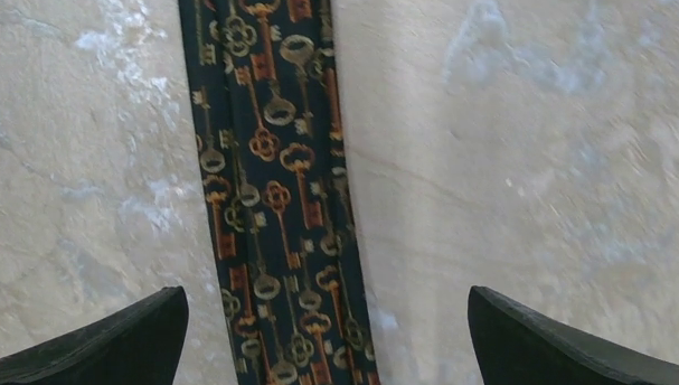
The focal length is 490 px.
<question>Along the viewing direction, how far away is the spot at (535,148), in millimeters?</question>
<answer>It's 181mm away.</answer>
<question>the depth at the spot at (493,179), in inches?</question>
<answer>Depth: 7.3in.</answer>
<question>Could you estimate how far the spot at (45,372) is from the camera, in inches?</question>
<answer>The depth is 2.9in.</answer>
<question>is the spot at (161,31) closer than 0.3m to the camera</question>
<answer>Yes</answer>
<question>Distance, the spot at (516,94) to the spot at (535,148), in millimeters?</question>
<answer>~22mm</answer>
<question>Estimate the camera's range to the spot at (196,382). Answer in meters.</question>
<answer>It's about 0.210m away.</answer>
